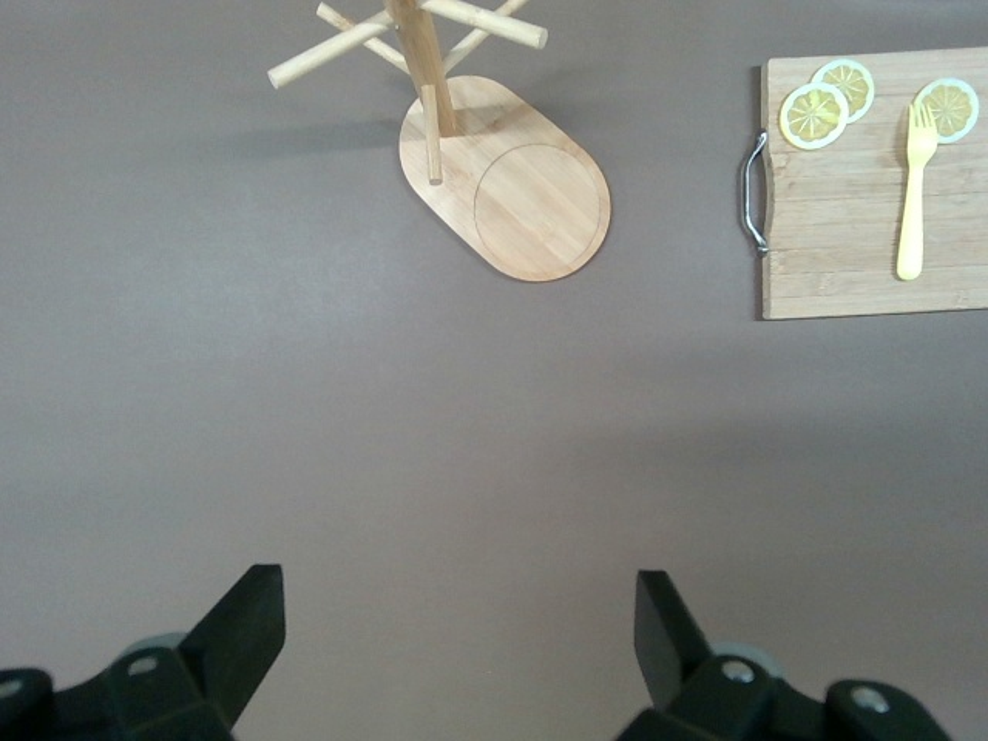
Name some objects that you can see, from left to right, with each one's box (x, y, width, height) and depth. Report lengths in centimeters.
1. wooden mug tree: [269, 0, 342, 281], 56.0 cm
2. wooden cutting board: [763, 48, 225, 270], 55.8 cm
3. lemon slice: [780, 82, 69, 68], 54.5 cm
4. lemon slice: [812, 59, 63, 65], 54.2 cm
5. yellow fork: [897, 102, 42, 179], 54.3 cm
6. lemon slice: [915, 77, 64, 67], 54.5 cm

